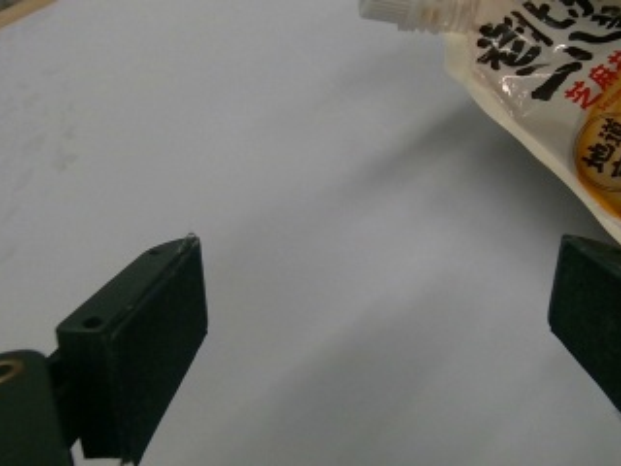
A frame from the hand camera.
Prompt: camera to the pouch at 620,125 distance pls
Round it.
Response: 6 inches

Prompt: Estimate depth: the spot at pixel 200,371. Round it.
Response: 6 inches

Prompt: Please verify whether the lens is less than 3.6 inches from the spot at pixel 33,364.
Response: yes

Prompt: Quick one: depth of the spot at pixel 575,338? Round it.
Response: 3 inches

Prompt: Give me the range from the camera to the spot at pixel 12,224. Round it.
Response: 8 inches

